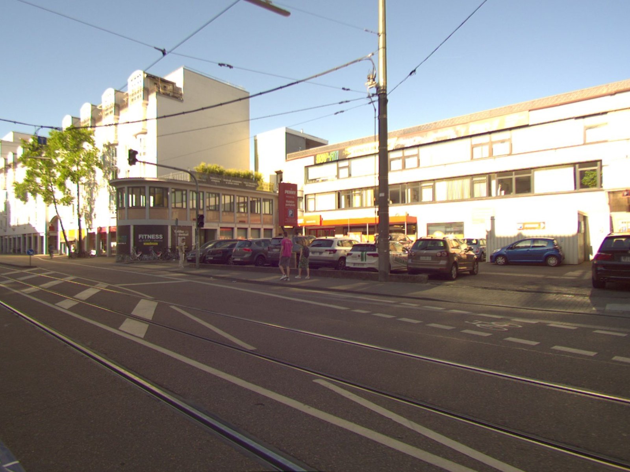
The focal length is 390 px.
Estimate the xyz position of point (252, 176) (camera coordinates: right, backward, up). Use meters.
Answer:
(-6.48, -40.20, 5.97)

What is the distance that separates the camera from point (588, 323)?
809 cm

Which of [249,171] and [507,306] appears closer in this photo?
[507,306]

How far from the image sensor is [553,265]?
20.6 metres

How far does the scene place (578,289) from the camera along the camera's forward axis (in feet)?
41.5

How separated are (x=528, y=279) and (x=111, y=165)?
4273 cm

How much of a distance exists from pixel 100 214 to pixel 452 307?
46.3 metres

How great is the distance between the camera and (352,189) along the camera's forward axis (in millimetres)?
38549

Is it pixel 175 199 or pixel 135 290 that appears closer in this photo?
pixel 135 290

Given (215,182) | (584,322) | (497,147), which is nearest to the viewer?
(584,322)

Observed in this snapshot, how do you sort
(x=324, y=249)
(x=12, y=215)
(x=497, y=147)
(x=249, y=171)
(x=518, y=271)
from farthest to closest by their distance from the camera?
(x=12, y=215) > (x=249, y=171) > (x=497, y=147) > (x=518, y=271) > (x=324, y=249)

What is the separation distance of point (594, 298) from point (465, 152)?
75.8 ft

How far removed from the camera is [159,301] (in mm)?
11051

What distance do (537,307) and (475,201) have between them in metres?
22.9

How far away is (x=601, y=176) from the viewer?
88.2ft

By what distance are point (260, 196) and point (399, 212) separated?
13772 mm

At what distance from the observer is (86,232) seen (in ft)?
158

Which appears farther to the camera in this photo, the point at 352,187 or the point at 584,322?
the point at 352,187

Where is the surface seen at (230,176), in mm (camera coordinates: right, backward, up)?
(-8270, -37797, 5657)

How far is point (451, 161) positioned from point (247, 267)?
2057 centimetres

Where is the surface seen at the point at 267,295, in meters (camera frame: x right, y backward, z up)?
(-1.55, -12.79, -1.91)

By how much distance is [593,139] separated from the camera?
27.0 metres

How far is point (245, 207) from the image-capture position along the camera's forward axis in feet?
127
